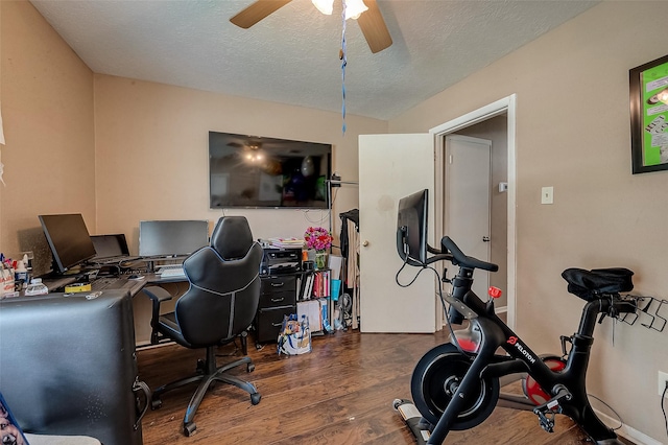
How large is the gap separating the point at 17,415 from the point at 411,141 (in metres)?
2.99

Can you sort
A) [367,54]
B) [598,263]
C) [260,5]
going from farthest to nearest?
[367,54], [598,263], [260,5]

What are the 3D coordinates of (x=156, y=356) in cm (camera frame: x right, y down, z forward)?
(-152, 114, 233)

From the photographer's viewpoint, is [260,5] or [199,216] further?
[199,216]

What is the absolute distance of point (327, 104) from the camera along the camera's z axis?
3057 mm

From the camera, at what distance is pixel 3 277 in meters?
1.25

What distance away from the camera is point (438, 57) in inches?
84.9

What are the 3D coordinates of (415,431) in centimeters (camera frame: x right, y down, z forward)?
(43, 109, 143)

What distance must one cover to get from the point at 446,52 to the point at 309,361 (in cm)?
264

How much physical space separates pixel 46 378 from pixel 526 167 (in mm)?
2743

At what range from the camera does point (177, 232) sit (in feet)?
8.00

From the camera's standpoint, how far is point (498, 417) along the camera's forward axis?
159 cm

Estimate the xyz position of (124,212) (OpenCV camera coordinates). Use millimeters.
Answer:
(-1878, -89, 2449)

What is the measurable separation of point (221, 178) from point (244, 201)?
0.31m

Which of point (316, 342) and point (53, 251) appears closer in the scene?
point (53, 251)

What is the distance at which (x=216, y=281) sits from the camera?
5.15ft

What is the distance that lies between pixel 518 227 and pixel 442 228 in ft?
3.03

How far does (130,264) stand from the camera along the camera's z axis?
2270 mm

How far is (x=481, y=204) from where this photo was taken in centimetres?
324

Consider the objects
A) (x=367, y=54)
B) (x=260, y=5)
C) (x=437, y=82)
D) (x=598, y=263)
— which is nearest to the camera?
(x=260, y=5)

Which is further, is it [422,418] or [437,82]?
[437,82]

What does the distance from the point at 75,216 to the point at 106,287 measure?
63cm

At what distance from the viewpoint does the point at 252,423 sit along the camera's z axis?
1.54 metres
